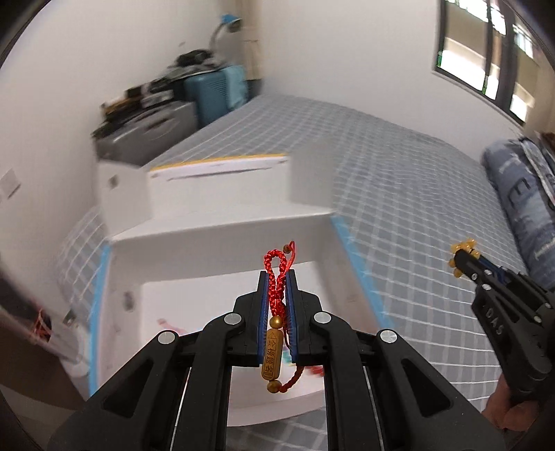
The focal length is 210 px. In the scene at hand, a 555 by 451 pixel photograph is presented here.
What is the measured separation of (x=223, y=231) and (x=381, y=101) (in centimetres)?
111.3

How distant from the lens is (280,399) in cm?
22.4

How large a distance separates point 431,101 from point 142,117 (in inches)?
54.01

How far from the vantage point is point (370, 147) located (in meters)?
0.791

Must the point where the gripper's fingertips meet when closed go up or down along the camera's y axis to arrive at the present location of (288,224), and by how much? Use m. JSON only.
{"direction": "up", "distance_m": 0.039}

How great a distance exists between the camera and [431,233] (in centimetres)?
46.6

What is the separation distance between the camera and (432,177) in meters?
0.681

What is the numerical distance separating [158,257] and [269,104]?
1011 millimetres

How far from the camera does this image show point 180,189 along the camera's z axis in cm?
45.5

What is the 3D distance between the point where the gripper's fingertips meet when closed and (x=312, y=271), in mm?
249

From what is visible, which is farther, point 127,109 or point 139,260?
point 127,109

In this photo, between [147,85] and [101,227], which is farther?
[147,85]

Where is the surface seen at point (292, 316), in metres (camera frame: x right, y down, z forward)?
(0.006, 0.035, 0.078)

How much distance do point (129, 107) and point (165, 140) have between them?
238mm

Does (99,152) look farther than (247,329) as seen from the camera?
Yes

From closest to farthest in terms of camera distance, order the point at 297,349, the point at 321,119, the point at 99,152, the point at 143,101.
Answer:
the point at 297,349, the point at 99,152, the point at 143,101, the point at 321,119

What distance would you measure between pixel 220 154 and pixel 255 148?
12.7 cm

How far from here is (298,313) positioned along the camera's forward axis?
0.258 ft

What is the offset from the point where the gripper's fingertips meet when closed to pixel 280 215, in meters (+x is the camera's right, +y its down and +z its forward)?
(0.006, -0.051, 0.156)

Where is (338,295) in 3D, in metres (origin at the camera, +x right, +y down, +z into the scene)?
(0.095, 0.103, 0.306)

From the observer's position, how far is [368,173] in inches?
25.48

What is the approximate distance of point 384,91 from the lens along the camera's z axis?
0.849 metres

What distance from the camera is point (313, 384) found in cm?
23.9

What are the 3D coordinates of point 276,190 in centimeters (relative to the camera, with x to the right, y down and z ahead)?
(0.1, -8.8, 50.6)

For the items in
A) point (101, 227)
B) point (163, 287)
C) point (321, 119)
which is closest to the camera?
point (163, 287)

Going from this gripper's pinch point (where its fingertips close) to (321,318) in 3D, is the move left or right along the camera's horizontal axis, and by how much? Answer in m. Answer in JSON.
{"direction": "right", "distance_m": 0.017}

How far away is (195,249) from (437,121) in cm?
126.2
